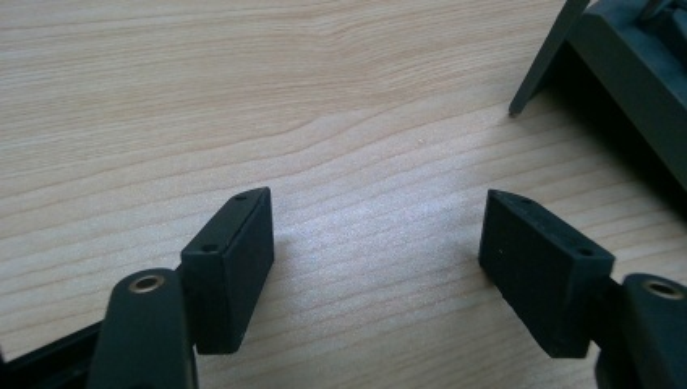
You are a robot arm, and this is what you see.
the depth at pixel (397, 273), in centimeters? 10.7 centimeters from the camera.
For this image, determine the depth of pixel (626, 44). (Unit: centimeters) Roughly 9.7 centimeters.
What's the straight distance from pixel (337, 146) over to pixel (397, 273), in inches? Around 2.0 inches, point to point.
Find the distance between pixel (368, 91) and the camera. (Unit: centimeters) Close to 14.2 centimeters.
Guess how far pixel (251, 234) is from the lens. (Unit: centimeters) 7.9 centimeters.
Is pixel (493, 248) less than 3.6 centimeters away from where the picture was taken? No
